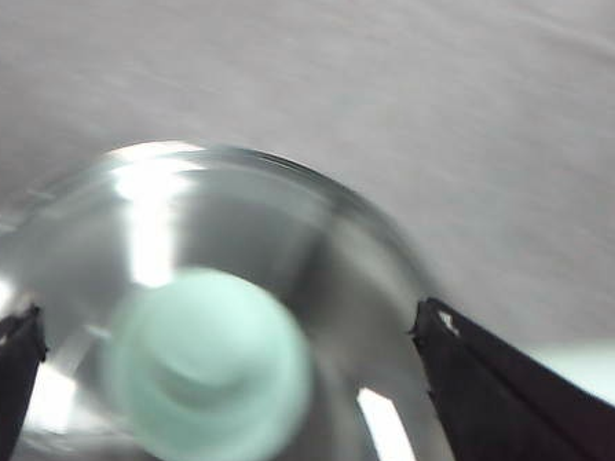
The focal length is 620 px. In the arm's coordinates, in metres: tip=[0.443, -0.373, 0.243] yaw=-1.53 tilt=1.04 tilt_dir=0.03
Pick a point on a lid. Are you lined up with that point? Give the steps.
Lid: pixel (196, 308)
Spot straight below the gripper: (235, 370)
Offset right in the image ~ -0.009 m
Offset up in the image ~ 0.011 m
Image right, in the arm's axes = (cos(yaw), sin(yaw)) = (cos(-1.53), sin(-1.53)) = (0.041, -0.999)
Image up, in the arm's axes = (-sin(yaw), cos(yaw)) = (0.999, 0.041)
Move = offset right * image right + offset up * image up = -0.009 * (0.041, -0.999) + 0.011 * (0.999, 0.041) = (0.011, 0.009) m
Goal = tip + move = (0.443, -0.373) + (0.011, 0.009) = (0.454, -0.364) m
Distance to move = sqrt(0.011**2 + 0.009**2) = 0.014 m
Lined up (within 0.02 m)? 0.014 < 0.02, so yes
